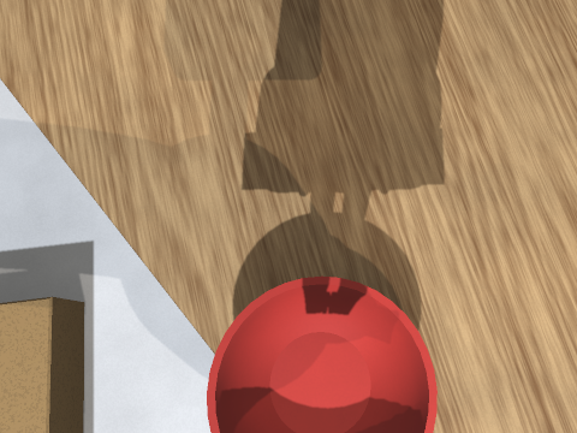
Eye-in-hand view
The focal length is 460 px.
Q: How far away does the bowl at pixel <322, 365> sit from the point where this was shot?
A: 193 millimeters
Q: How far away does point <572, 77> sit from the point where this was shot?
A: 229 millimeters
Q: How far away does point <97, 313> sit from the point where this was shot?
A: 207 millimeters
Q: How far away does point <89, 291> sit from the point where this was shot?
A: 210 millimeters
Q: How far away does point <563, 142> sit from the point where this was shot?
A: 220 millimeters
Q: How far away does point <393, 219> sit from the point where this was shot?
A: 213 millimeters
